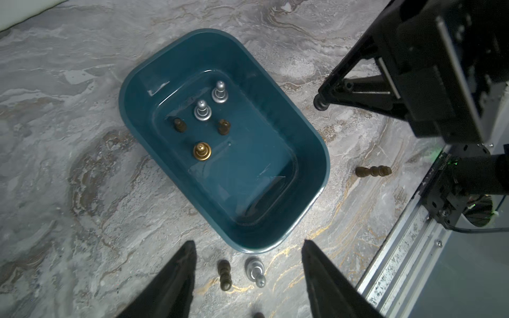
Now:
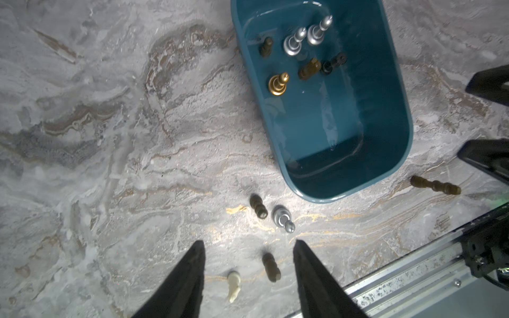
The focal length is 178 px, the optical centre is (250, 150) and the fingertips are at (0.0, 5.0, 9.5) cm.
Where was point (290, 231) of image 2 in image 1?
[262, 285]
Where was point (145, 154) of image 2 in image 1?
[92, 279]
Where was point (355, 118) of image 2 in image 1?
[284, 146]
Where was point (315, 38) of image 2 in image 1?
[220, 98]
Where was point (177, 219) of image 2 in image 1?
out of view
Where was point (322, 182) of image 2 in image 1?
[277, 217]
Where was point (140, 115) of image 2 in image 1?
[76, 242]
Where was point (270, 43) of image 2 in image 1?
[179, 122]
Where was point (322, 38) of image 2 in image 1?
[226, 96]
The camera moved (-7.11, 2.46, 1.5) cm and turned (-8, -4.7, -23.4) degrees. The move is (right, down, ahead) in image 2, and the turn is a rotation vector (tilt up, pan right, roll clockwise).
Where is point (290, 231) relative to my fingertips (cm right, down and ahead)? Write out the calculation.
Same point in image 1: (262, 285)
Lens distortion: small
Without the rotation = (262, 285) rotated by (8, 4.7, 23.4) degrees = (230, 247)
Disparity in x = 230 - 290 = -60 px
Pixels from centre = 230 - 250 = -20 px
Depth = (focal length * move right - pixels from centre * move ahead) / disparity = (178 * (-7.11) - (-20) * 1.5) / (-60) = (-1265.58 - (-30)) / (-60) = -1235.58 / (-60) = 20.6 cm
Right of the camera: about 4.6 cm
Down from the camera: about 8.9 cm
From the fingertips = (right, down, depth) - fingertips = (4.6, 8.9, 20.6) - (0.0, 5.0, 9.5) = (4.6, 3.9, 11.1) cm
Between the fingers? no
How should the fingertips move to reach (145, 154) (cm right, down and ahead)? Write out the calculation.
Same point in image 1: (92, 279)
Lens distortion: small
Without the rotation = (92, 279) rotated by (8, 4.7, 23.4) degrees = (96, 179)
Disparity in x = 96 - 145 = -49 px
Pixels from centre = 96 - 250 = -154 px
Depth = (focal length * move right - pixels from centre * move ahead) / disparity = (178 * (-7.11) - (-154) * 1.5) / (-49) = (-1265.58 - (-231)) / (-49) = -1034.58 / (-49) = 21.1 cm
Right of the camera = (x - centre x) * depth / focal length = (145 - 250) * 21.1 / 178 = -12.4 cm
Down from the camera = (y - centre y) * depth / focal length = (154 - 150) * 21.1 / 178 = 0.5 cm
From the fingertips = (right, down, depth) - fingertips = (-12.4, 0.5, 21.1) - (0.0, 5.0, 9.5) = (-12.4, -4.5, 11.6) cm
Between the fingers? no
